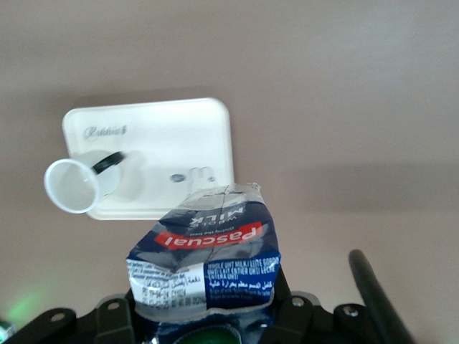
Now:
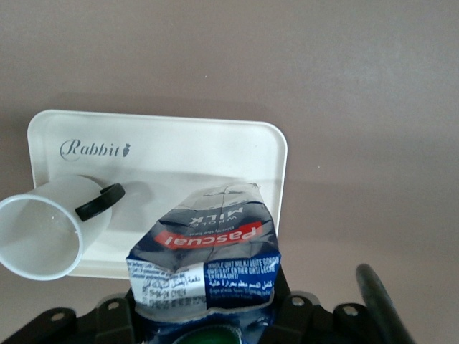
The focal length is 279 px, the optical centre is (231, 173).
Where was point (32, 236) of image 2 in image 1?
[72, 189]
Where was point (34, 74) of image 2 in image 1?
[65, 87]
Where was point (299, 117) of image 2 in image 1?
[237, 93]
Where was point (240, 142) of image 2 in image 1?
[198, 116]
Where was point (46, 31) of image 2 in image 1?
[69, 58]
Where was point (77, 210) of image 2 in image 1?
[94, 166]
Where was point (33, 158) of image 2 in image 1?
[70, 141]
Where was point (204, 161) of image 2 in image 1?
[176, 132]
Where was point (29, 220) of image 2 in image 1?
[70, 179]
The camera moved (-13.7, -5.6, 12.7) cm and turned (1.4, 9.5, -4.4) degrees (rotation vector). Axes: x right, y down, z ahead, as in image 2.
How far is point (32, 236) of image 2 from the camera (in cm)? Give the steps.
Same point in image 1: (72, 189)
Lens distortion: small
Without the rotation = (72, 189) rotated by (-1.4, -9.5, 4.4) degrees = (2, 183)
Disparity in y = 183 − 236 = -53 px
Pixels from centre = 183 − 173 = 10 px
Depth = (focal length × move down − pixels from centre × move ahead) / disparity = (279 × (-5.6) − 10 × 12.7) / (-53) = (-1562.4 − 127) / (-53) = -1689.4 / (-53) = 31.9 cm
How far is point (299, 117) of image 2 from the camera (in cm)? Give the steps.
Same point in image 1: (237, 93)
Lens distortion: small
Without the rotation = (237, 93) rotated by (-1.4, -9.5, 4.4) degrees = (197, 99)
Disparity in x = 197 − 299 = -102 px
Pixels from centre = 197 − 231 = -34 px
Depth = (focal length × move right − pixels from centre × move ahead) / disparity = (279 × (-13.7) − (-34) × 12.7) / (-102) = (-3822.3 − (-431.8)) / (-102) = -3390.5 / (-102) = 33.2 cm
